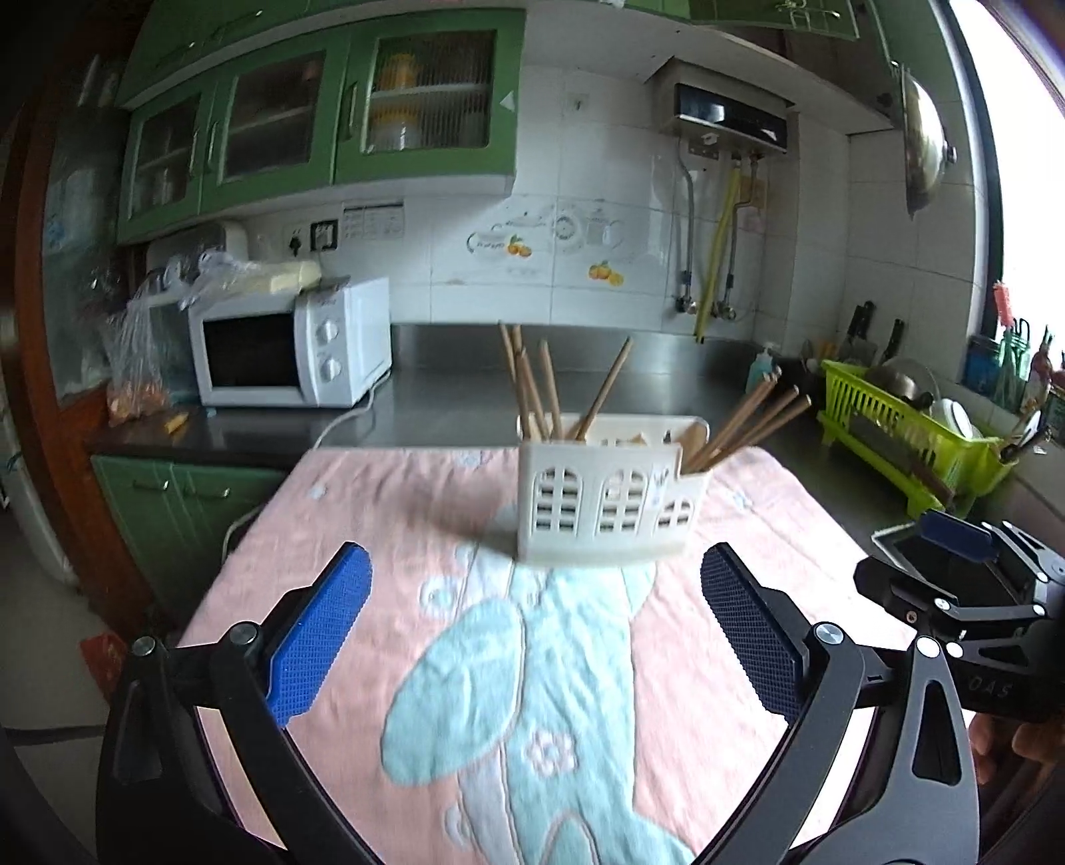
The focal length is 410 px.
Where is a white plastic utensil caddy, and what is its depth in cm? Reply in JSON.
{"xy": [608, 500], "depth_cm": 38.0}
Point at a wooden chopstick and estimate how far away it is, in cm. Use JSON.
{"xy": [619, 361], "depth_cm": 40.5}
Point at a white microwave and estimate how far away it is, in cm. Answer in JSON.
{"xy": [316, 346], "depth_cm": 72.4}
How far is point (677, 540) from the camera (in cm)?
41.8
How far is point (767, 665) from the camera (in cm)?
6.7
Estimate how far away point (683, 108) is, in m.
0.727
